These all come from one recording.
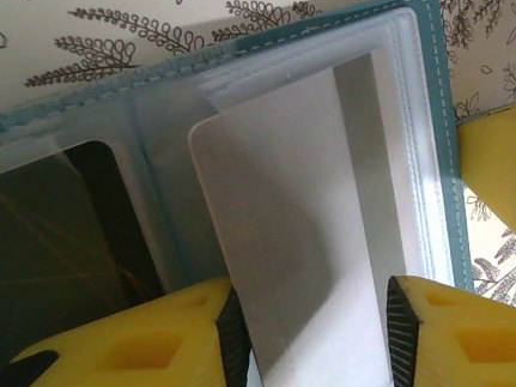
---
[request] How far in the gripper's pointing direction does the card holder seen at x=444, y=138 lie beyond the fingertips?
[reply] About 4.8 centimeters.
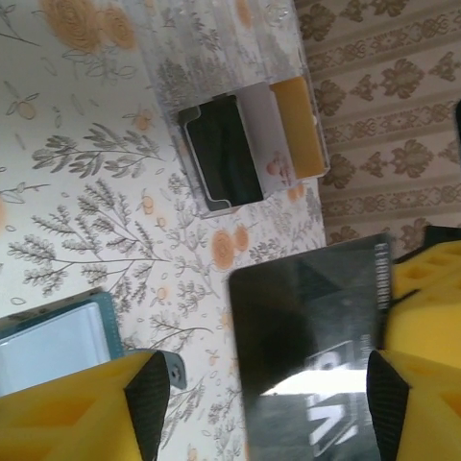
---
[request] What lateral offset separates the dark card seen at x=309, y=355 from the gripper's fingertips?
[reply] Roughly 1.2 centimeters to the right.
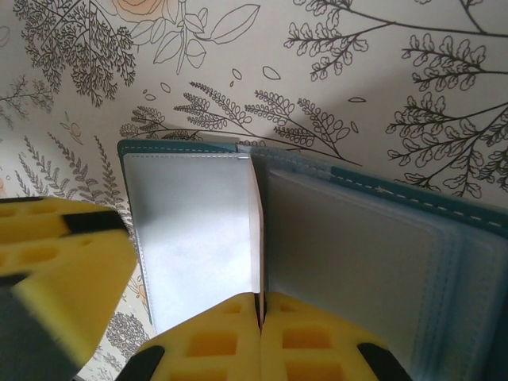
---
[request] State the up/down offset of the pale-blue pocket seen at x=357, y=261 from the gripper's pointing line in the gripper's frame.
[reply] The pale-blue pocket seen at x=357, y=261 is 0.7 centimeters up.
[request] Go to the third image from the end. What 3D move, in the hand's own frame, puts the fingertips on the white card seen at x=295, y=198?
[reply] 0.5 centimeters to the left, 1.5 centimeters up and 1.3 centimeters forward in the hand's frame.
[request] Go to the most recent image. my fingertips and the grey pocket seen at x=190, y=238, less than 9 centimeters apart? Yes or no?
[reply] yes
